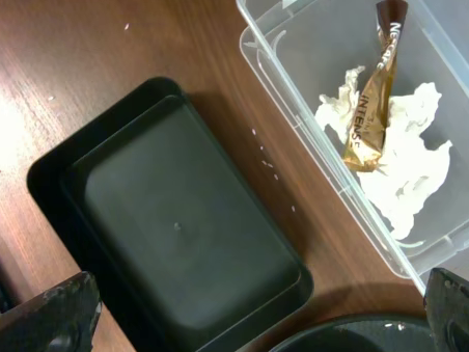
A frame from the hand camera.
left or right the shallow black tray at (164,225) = left
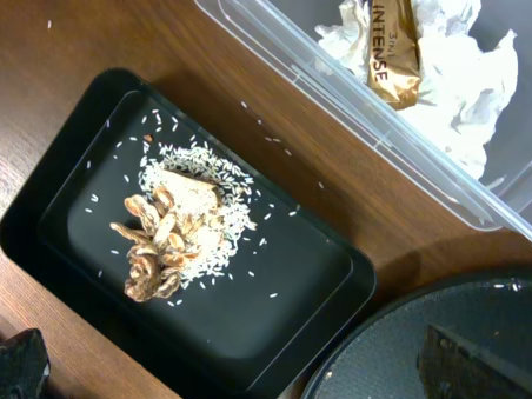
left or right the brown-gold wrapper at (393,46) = right
